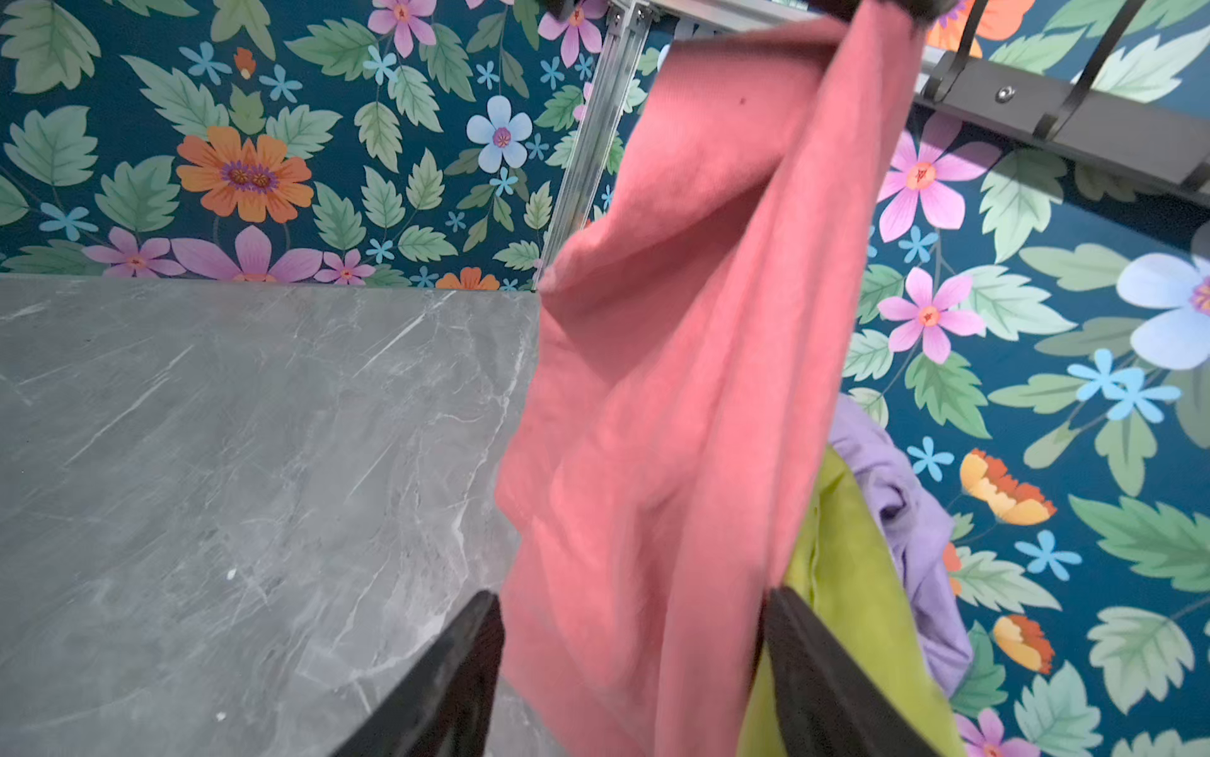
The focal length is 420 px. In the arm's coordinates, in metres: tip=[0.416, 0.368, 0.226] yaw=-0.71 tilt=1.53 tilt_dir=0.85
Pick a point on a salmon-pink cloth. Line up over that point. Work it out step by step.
Salmon-pink cloth: at (758, 166)
Where the gripper would land: below the picture
Offset right in the picture ≈ 0.001 m
Offset up in the picture ≈ 0.063 m
Picture right, in the arm's axes = (cos(yaw), sin(yaw)) = (cos(-0.71), sin(-0.71)) = (0.758, -0.652)
Picture up, in the arm's axes = (-sin(yaw), cos(yaw)) = (0.652, 0.758)
Move = offset right × picture right + offset up × picture up = 0.001 × (0.758, -0.652) + 0.063 × (0.652, 0.758) = (0.042, 0.047) m
New position = tip + move = (0.416, 0.368) + (0.042, 0.047) = (0.458, 0.415) m
Length of the move = √(0.042² + 0.047²) = 0.063 m
Lined up already (within 0.02 m)? 0.063 ≥ 0.02, so no
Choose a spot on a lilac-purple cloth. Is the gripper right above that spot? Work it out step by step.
Lilac-purple cloth: at (914, 522)
Where the gripper would land: below the picture
Offset right in the picture ≈ 0.186 m
Offset up in the picture ≈ 0.109 m
Picture right, in the arm's axes = (cos(yaw), sin(yaw)) = (cos(-0.71), sin(-0.71)) = (0.758, -0.652)
Picture up, in the arm's axes = (-sin(yaw), cos(yaw)) = (0.652, 0.758)
Move = offset right × picture right + offset up × picture up = 0.186 × (0.758, -0.652) + 0.109 × (0.652, 0.758) = (0.212, -0.039) m
New position = tip + move = (0.416, 0.368) + (0.212, -0.039) = (0.628, 0.329) m
Length of the move = √(0.212² + (-0.039)²) = 0.216 m
Lined up (within 0.02 m)? 0.216 ≥ 0.02, so no
